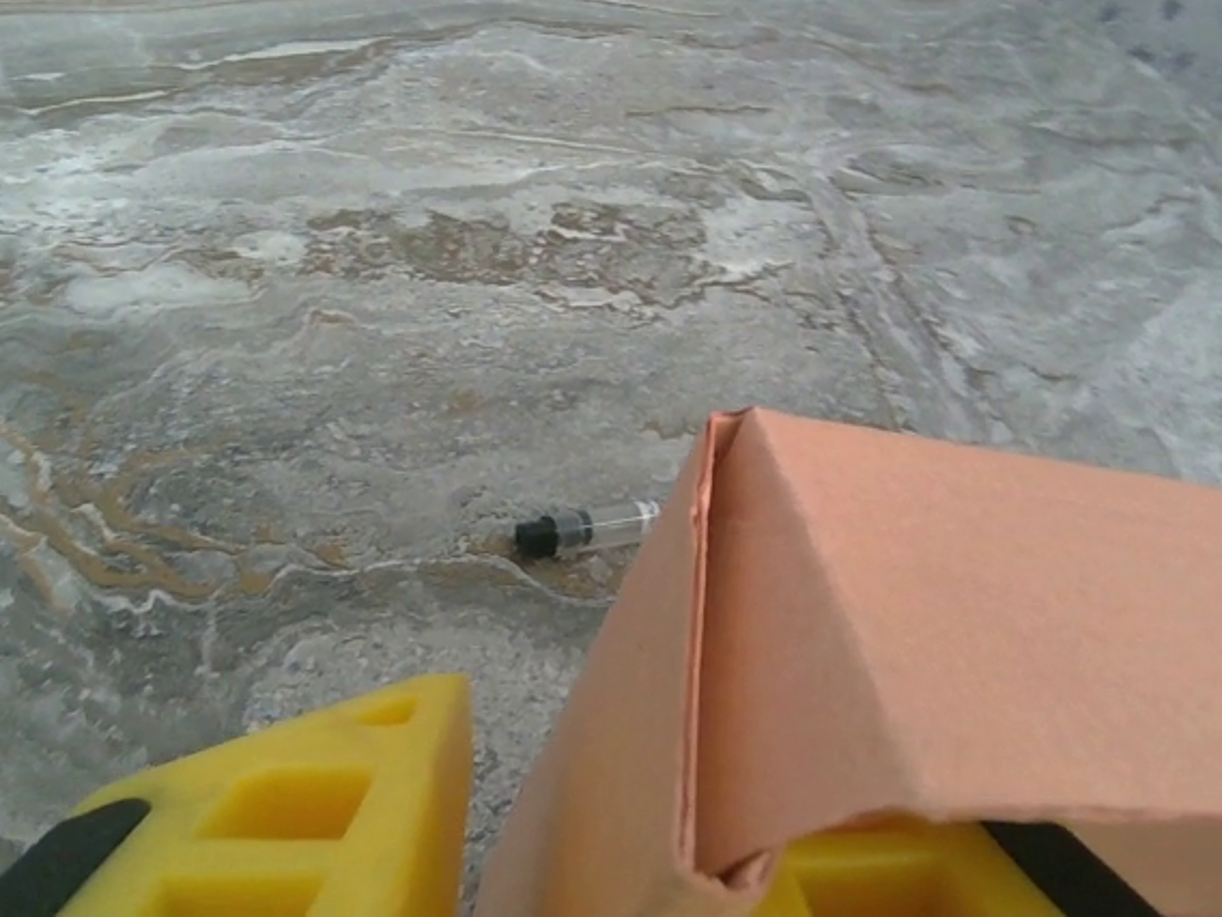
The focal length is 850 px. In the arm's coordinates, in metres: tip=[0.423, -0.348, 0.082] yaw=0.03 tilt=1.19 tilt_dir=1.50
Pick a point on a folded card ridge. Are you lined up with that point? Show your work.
Folded card ridge: pixel (921, 616)
Going straight down, the gripper lands at: (464, 858)
Error right in the picture ≈ 0.025 m
Error up in the picture ≈ -0.001 m
Picture right, in the arm's axes = (cos(yaw), sin(yaw)) = (cos(0.03), sin(0.03)) = (1.000, 0.030)
Picture up, in the arm's axes = (-sin(yaw), cos(yaw)) = (-0.030, 1.000)
Move = error right × picture right + error up × picture up = 0.025 × (1.000, 0.030) + (-0.001) × (-0.030, 1.000) = (0.025, 0.000) m
Target = tip + move = (0.423, -0.348) + (0.025, 0.000) = (0.448, -0.348) m
Distance to move = √(0.025² + 0.000²) = 0.025 m
Lined up (within 0.02 m)? 0.025 ≥ 0.02, so no
